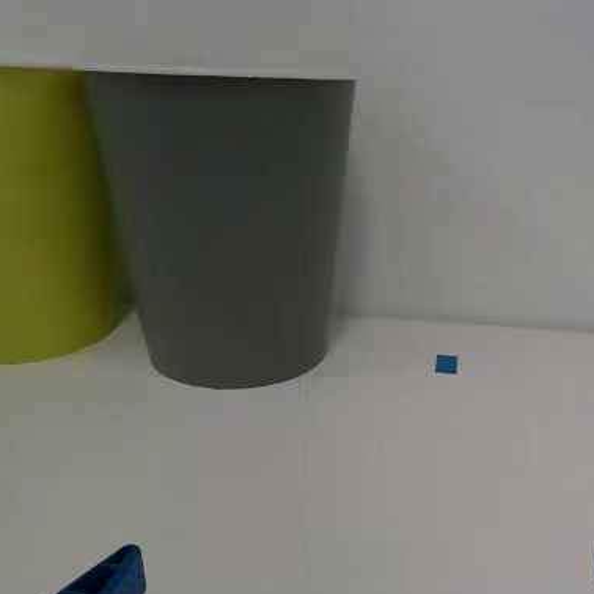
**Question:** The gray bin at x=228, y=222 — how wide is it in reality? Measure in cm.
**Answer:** ~16.0 cm.

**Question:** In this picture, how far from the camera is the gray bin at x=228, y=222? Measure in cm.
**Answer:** ~42.5 cm.

